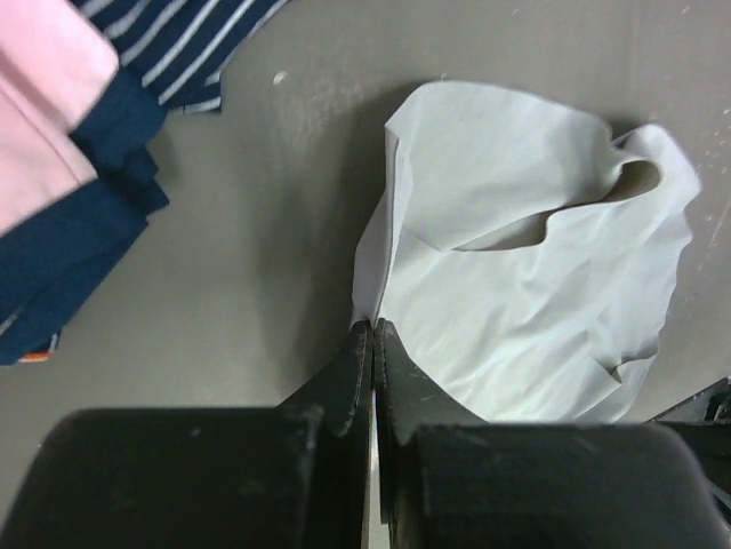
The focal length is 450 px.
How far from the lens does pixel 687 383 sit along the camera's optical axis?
37.5 centimetres

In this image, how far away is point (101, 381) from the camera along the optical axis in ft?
0.51

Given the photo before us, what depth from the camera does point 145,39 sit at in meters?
0.11

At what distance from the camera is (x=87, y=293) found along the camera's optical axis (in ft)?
0.38

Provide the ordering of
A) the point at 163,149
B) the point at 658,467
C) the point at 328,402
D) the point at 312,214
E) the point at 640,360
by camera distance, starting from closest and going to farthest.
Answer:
1. the point at 658,467
2. the point at 328,402
3. the point at 163,149
4. the point at 312,214
5. the point at 640,360

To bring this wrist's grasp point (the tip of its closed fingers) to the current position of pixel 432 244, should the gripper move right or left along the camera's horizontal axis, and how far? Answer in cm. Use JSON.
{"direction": "right", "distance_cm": 2.5}

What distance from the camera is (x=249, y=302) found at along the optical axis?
169 millimetres

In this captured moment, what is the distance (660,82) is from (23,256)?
0.27m

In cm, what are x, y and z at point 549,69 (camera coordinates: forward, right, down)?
(18.9, 7.6, -8.8)

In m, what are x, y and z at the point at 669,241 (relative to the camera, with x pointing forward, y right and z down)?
(0.275, 0.186, -0.021)

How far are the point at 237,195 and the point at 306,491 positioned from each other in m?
0.13

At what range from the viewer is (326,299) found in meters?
0.18

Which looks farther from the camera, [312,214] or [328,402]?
[312,214]

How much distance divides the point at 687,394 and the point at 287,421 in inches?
18.02

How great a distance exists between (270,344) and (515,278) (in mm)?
124

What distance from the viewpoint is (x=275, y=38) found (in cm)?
13.8

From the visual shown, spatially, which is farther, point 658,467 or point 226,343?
point 226,343

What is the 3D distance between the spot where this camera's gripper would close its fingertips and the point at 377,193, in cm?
5.7

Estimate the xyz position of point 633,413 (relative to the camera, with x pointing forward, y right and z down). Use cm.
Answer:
(35.1, 20.8, 11.0)

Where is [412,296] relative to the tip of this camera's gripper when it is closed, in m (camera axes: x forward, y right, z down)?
(0.051, 0.018, -0.010)

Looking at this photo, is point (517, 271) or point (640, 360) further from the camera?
point (640, 360)

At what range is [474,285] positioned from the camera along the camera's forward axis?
214 mm

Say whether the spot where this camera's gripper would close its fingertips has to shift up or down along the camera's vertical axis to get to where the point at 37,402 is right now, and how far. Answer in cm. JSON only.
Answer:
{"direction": "down", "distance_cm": 2.3}

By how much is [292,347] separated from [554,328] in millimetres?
148

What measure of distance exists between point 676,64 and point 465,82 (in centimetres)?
13.1

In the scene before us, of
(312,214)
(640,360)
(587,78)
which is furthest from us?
(640,360)

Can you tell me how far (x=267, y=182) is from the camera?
0.15 m
